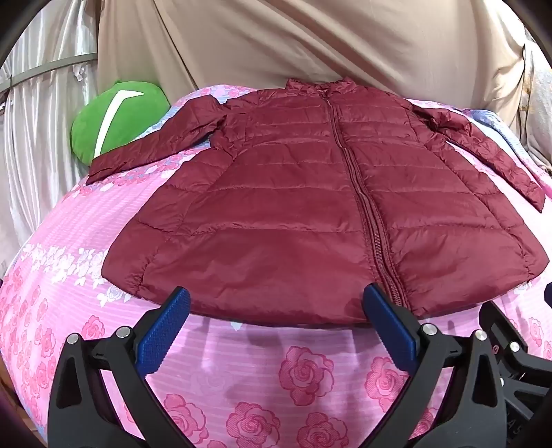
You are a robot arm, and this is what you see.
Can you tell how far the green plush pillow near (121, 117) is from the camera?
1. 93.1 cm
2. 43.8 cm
2. 43.8 cm

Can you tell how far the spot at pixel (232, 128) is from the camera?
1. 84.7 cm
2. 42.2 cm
2. 42.2 cm

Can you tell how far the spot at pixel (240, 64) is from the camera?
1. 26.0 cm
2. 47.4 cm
2. 47.4 cm

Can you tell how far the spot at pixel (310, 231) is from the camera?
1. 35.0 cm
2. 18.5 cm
2. 18.5 cm

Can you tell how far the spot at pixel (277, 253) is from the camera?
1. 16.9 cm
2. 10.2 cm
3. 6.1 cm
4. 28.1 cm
1. 16.9 cm

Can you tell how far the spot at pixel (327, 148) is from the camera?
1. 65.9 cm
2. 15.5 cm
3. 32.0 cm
3. 32.0 cm

